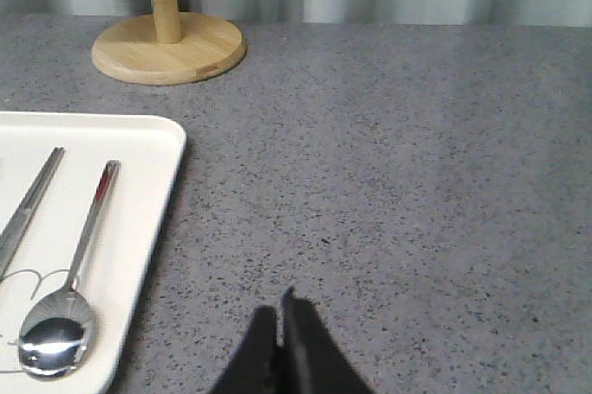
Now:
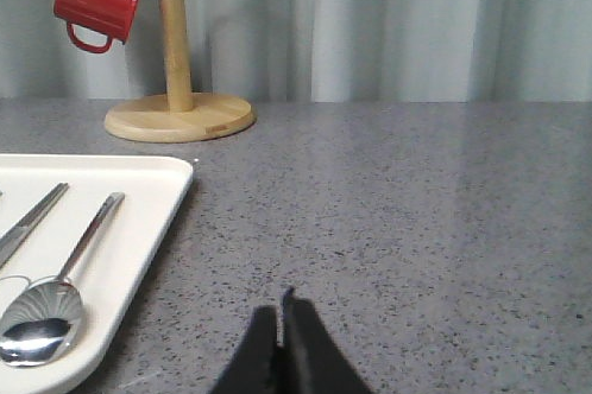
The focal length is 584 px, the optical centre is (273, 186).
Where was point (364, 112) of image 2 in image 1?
[357, 39]
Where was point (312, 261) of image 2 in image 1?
[299, 251]
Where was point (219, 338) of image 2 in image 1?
[215, 344]
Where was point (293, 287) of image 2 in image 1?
[281, 285]
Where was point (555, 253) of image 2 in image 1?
[524, 242]
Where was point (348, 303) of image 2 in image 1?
[331, 303]
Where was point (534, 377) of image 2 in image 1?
[486, 390]
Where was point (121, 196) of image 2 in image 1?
[117, 166]
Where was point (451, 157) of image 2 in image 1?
[439, 109]
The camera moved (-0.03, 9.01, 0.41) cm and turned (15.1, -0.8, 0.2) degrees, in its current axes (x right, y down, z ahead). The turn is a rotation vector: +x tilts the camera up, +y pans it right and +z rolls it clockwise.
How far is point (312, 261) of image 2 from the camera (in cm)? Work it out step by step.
Same point in image 1: (299, 251)
Lens distortion: small
Corrected for the turn = (299, 251) rotated by (-15.1, 0.8, -0.2) degrees = (310, 415)
Shift in y = 415 - 261 = 154 px
Pixels from centre = 415 - 186 = 229 px
Depth = (focal length * move down - pixels from centre * move ahead) / shift = (584 * 9.01 - 229 * 0.41) / 154 = (5261.84 - 93.89) / 154 = 5167.95 / 154 = 33.6 cm
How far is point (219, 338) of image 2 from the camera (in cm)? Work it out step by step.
Same point in image 1: (215, 344)
Lens distortion: small
Corrected for the turn = (215, 344) rotated by (-15.1, 0.8, -0.2) degrees = (218, 526)
Shift in y = 526 - 338 = 188 px
Pixels from centre = 526 - 186 = 340 px
Depth = (focal length * move down - pixels from centre * move ahead) / shift = (584 * 9.01 - 340 * 0.41) / 188 = (5261.84 - 139.4) / 188 = 5122.44 / 188 = 27.2 cm
